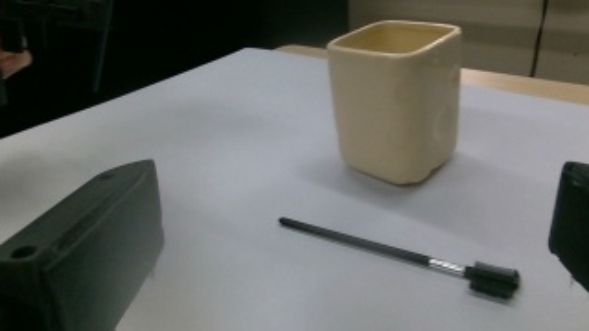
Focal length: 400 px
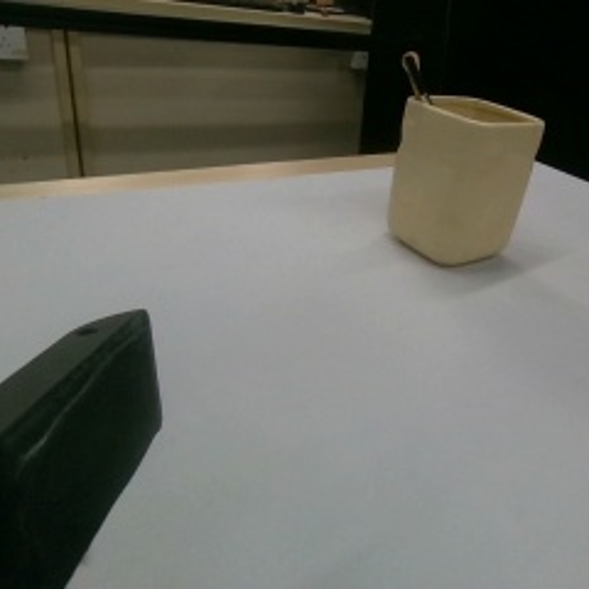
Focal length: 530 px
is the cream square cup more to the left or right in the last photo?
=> right
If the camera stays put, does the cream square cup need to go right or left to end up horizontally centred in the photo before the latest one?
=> left
